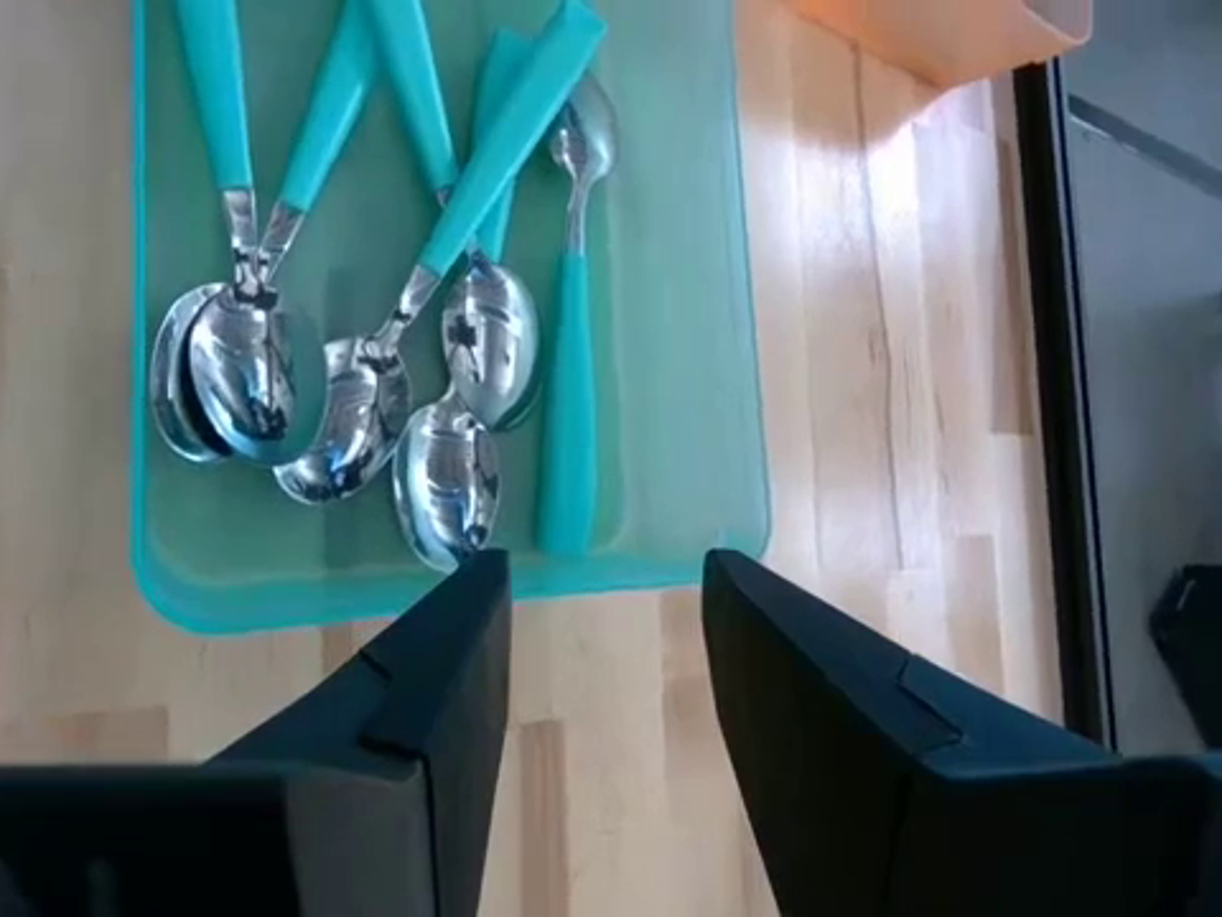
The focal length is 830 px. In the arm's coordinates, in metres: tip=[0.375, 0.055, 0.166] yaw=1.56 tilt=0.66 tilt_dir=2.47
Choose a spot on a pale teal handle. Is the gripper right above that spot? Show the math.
Pale teal handle: pixel (566, 518)
Where the gripper would land: (347, 589)
Offset right in the picture ≈ 0.076 m
Offset up in the picture ≈ 0.025 m
Picture right, in the arm's axes = (cos(yaw), sin(yaw)) = (cos(1.56), sin(1.56)) = (0.011, 1.000)
Picture up, in the arm's axes = (-sin(yaw), cos(yaw)) = (-1.000, 0.011)
Move = offset right × picture right + offset up × picture up = 0.076 × (0.011, 1.000) + 0.025 × (-1.000, 0.011) = (-0.024, 0.076) m
Goal = tip + move = (0.375, 0.055) + (-0.024, 0.076) = (0.351, 0.131) m
Length of the move = √((-0.024)² + 0.076²) = 0.080 m
Lined up (within 0.02 m)? 0.080 ≥ 0.02, so no
